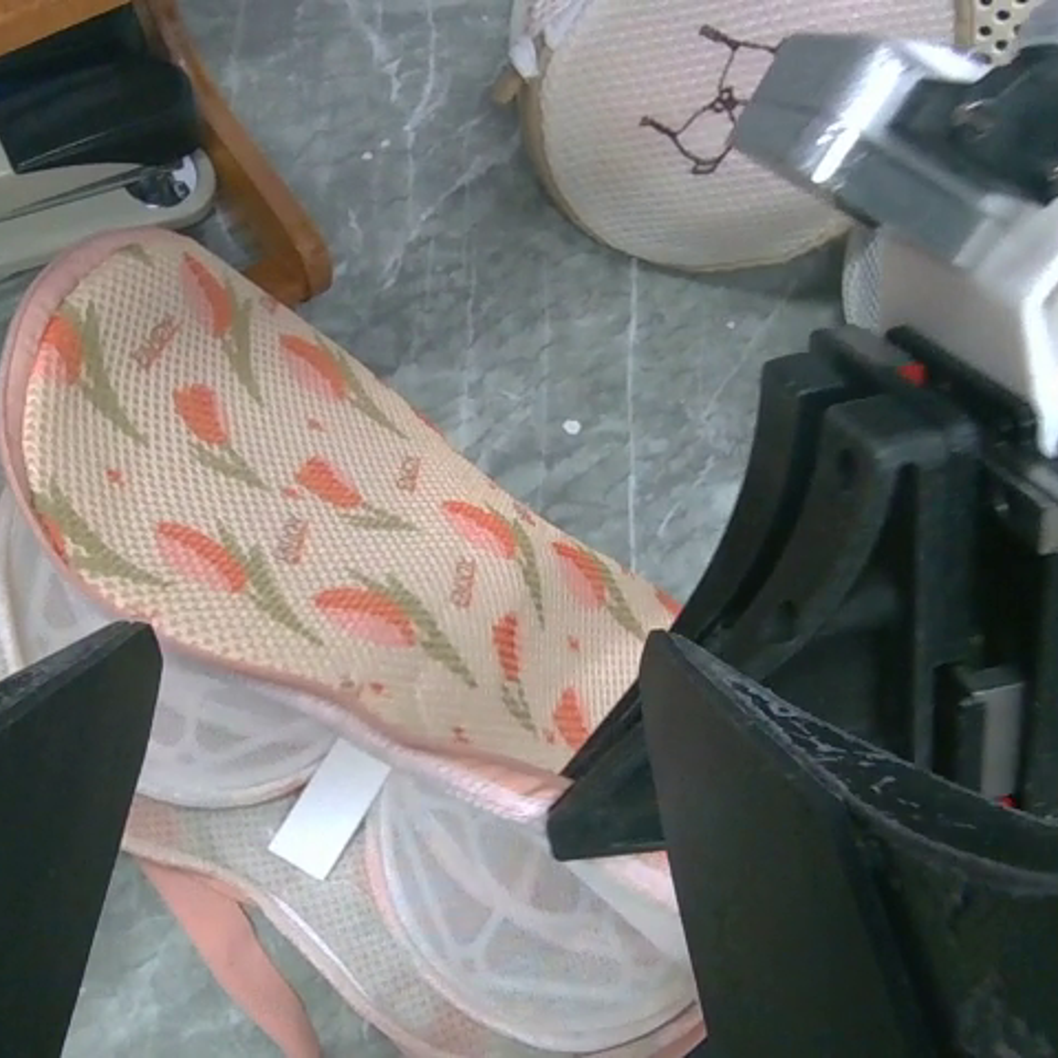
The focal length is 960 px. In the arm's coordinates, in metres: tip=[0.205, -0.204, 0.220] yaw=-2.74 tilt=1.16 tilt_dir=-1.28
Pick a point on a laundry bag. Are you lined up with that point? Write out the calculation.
Laundry bag: at (371, 638)
Spot straight below the gripper: (312, 696)
Gap right in the image ≈ 0.018 m
Gap up in the image ≈ 0.019 m
Image right, in the arm's axes = (cos(yaw), sin(yaw)) = (cos(-2.74), sin(-2.74)) = (-0.920, -0.391)
Image up, in the arm's axes = (-sin(yaw), cos(yaw)) = (0.391, -0.920)
Move = gap right · image right + gap up · image up = 0.018 · (-0.920, -0.391) + 0.019 · (0.391, -0.920) = (-0.009, -0.025) m
Target = tip + move = (0.205, -0.204) + (-0.009, -0.025) = (0.196, -0.229) m
Distance to move = √((-0.009)² + (-0.025)²) = 0.027 m
Lined up (within 0.02 m)? 0.027 ≥ 0.02, so no
